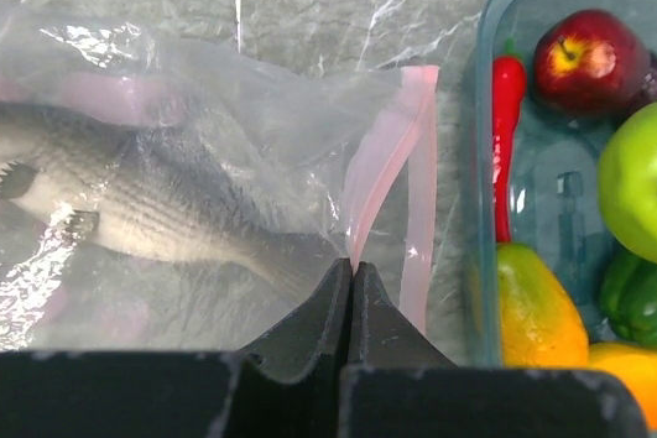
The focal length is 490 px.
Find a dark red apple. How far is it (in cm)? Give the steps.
Pixel: (589, 57)
Edge pixels: (551, 30), (628, 107)
Span in the image = √((628 − 551)² + (107 − 30)²) = 109 px
Real span ≈ 7.8 cm
Distance = focal length × real span / span in the image = 490 × 7.8 / 109 = 35.1 cm
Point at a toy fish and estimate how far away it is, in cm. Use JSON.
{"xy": [131, 193], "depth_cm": 27.8}
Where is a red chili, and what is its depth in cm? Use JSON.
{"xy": [506, 125], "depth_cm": 33.4}
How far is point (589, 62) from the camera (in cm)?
32.0
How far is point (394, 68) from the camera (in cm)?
34.2
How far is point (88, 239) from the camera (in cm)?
27.4
